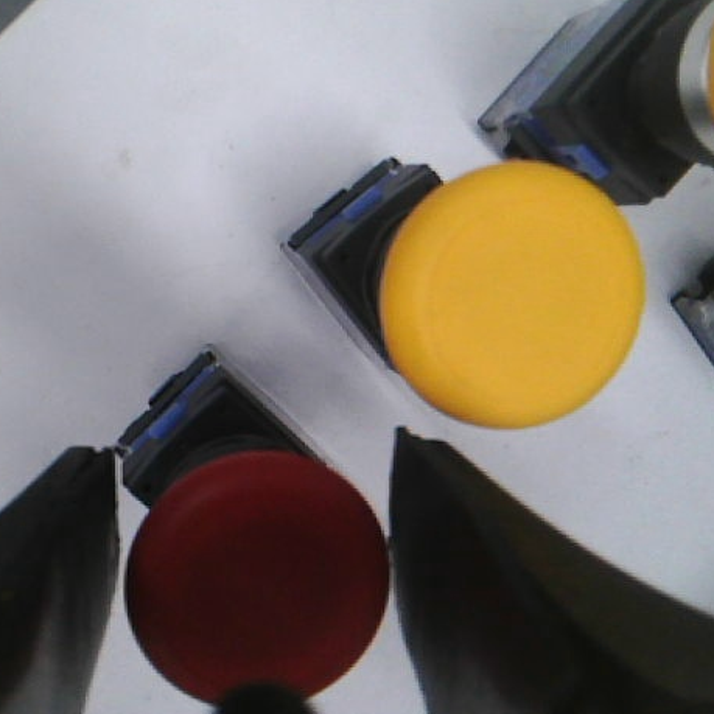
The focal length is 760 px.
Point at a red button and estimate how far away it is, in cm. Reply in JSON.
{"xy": [259, 565], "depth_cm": 10.9}
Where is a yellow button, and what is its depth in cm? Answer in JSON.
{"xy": [511, 297], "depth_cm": 10.8}
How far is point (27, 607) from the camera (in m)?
0.08
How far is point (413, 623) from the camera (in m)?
0.11
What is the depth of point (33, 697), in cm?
8.2
